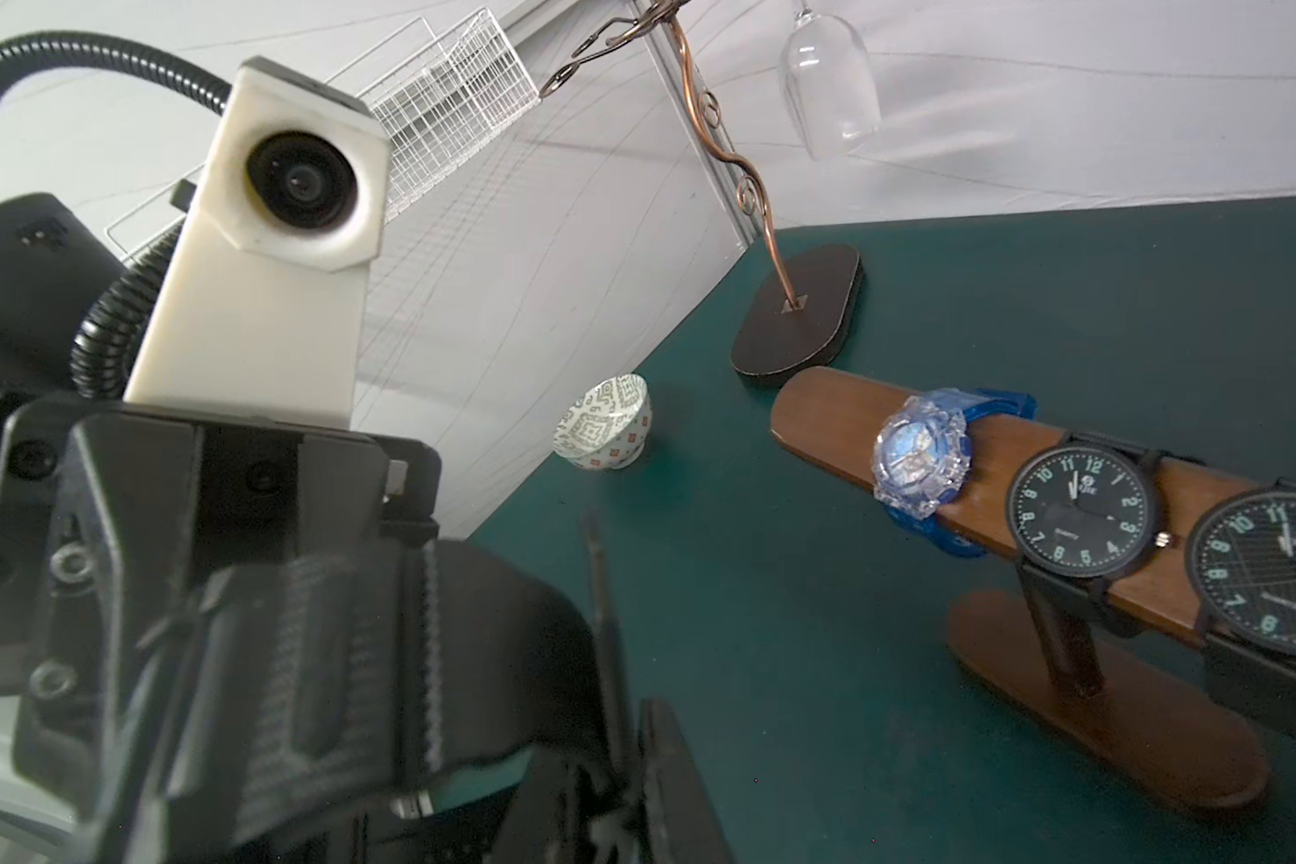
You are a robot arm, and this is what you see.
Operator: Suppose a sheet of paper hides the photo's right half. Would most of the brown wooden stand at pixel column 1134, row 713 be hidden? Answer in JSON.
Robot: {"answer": "yes"}
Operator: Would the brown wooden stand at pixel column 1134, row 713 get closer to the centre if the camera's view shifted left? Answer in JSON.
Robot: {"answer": "no"}
